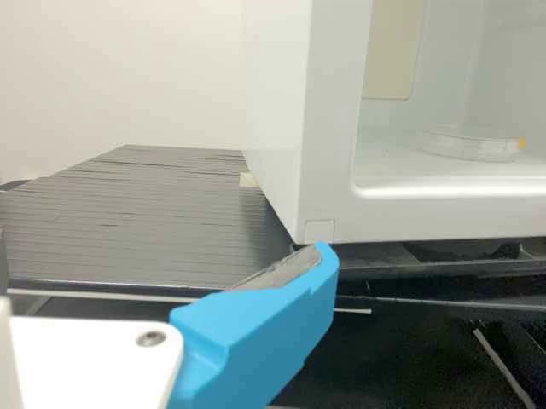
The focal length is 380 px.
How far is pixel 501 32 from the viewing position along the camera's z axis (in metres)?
0.455

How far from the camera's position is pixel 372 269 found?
0.262m

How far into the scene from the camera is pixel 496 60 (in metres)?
0.463

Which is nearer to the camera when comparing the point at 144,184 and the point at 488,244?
the point at 488,244

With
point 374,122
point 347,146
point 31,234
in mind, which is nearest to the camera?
point 347,146

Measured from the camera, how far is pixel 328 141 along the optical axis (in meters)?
0.222

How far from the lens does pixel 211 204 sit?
1.432 feet

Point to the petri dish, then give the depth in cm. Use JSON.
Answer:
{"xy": [469, 146], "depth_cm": 34.1}

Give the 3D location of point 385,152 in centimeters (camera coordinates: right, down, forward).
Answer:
(10.8, -4.9, 37.1)

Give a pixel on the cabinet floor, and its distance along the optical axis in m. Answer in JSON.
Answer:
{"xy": [385, 162], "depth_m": 0.332}

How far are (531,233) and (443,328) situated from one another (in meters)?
0.275

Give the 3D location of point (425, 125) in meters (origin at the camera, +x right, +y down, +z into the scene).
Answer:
(0.203, -0.104, 0.513)

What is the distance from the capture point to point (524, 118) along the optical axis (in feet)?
1.401

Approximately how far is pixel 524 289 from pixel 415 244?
0.080m

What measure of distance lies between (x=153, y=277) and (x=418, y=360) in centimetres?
32.1

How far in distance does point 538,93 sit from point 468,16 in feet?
0.445

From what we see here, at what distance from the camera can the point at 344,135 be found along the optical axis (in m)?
0.222

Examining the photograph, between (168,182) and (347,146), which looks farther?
(168,182)

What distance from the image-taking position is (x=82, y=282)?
0.884ft
